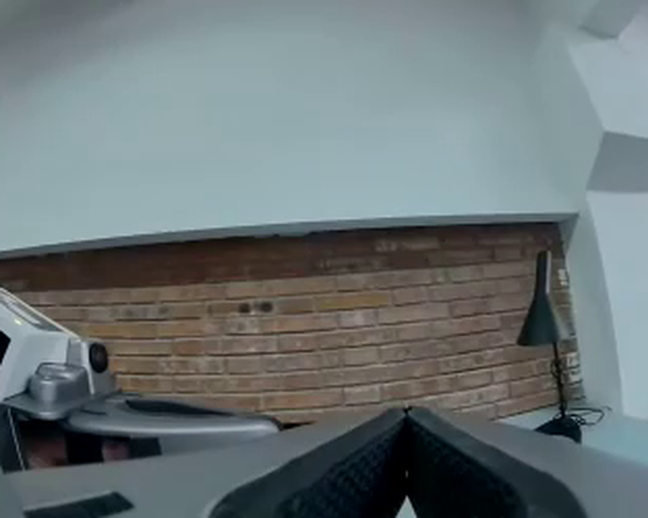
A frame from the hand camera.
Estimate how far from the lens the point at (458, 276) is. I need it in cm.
96.6 cm
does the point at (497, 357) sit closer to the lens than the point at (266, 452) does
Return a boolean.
False
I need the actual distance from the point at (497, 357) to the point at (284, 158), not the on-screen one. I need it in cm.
94.4 cm
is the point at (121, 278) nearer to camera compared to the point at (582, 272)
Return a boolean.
False
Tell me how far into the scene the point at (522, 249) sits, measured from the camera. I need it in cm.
95.7 cm
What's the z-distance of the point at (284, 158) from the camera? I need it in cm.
96.7 cm
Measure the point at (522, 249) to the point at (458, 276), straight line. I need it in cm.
27.4 cm
